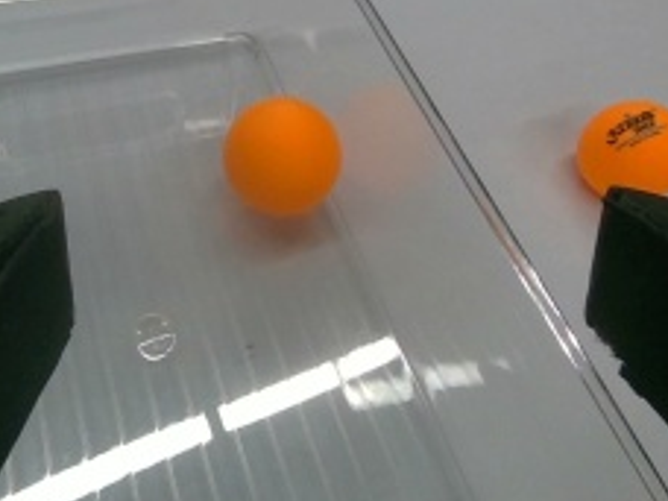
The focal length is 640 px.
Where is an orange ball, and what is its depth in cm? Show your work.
Pixel: (282, 145)
Endpoints: (224, 156), (341, 156)
Size in pixels = 341 - 224 = 117 px
True size ≈ 3.9 cm
Depth = focal length × true size / size in pixels = 640 × 3.9 / 117 = 21.3 cm
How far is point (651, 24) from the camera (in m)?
0.329
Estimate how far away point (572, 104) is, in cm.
28.9
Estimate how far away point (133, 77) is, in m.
0.264
